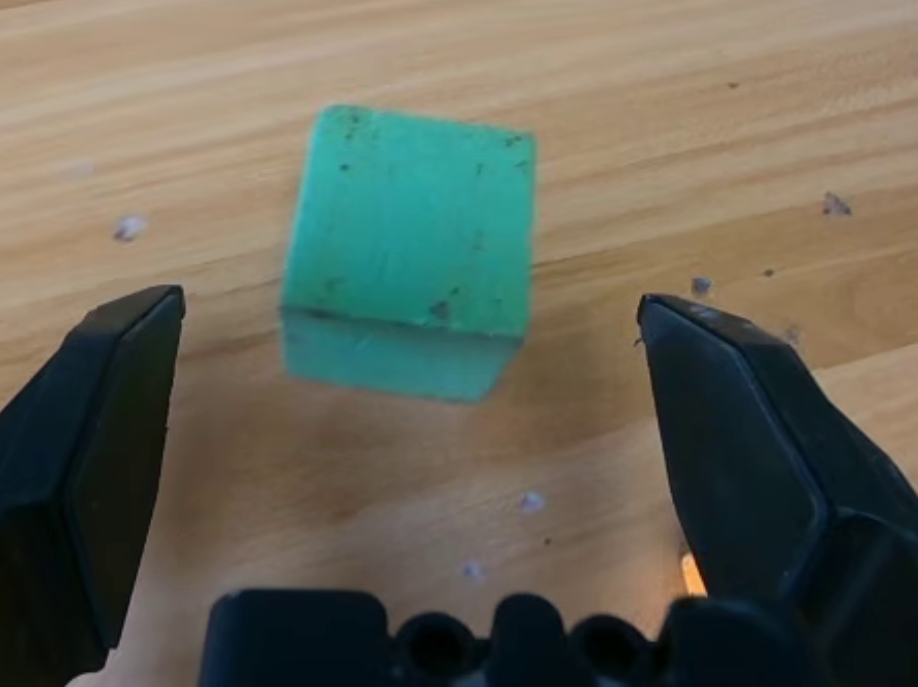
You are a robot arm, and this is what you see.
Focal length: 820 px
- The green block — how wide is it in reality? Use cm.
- Approximately 3.7 cm
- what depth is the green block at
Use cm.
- Approximately 12.5 cm
